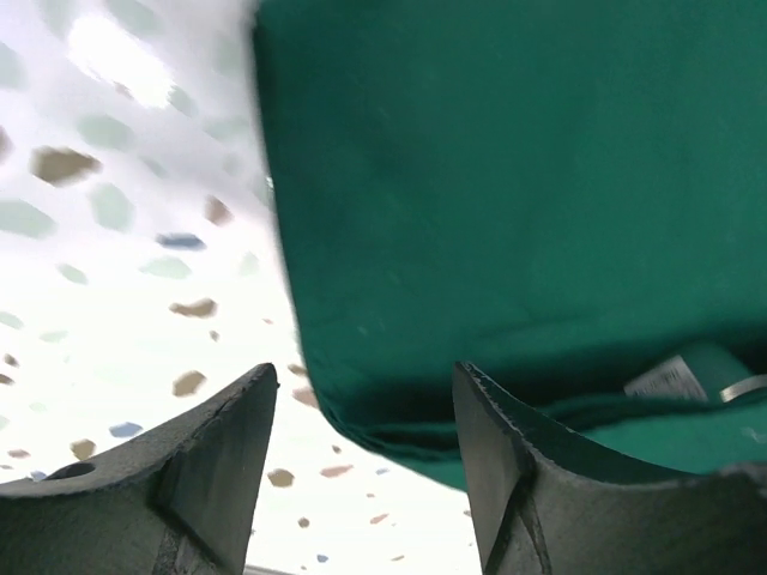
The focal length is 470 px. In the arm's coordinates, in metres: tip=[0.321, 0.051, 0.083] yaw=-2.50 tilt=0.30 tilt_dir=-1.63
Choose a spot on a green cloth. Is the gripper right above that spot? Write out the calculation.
Green cloth: pixel (520, 186)
Going straight down, the gripper lands at: (340, 261)
Gap right in the picture ≈ 0.078 m
Gap up in the picture ≈ 0.029 m
Picture right, in the arm's axes = (cos(yaw), sin(yaw)) = (cos(-2.50), sin(-2.50)) = (-0.801, -0.598)
Picture up, in the arm's axes = (-sin(yaw), cos(yaw)) = (0.598, -0.801)
Move = gap right × picture right + gap up × picture up = 0.078 × (-0.801, -0.598) + 0.029 × (0.598, -0.801) = (-0.045, -0.070) m
New position = tip + move = (0.321, 0.051) + (-0.045, -0.070) = (0.276, -0.019) m
Distance to move = √((-0.045)² + (-0.070)²) = 0.083 m
Lined up (within 0.02 m)? 0.083 ≥ 0.02, so no
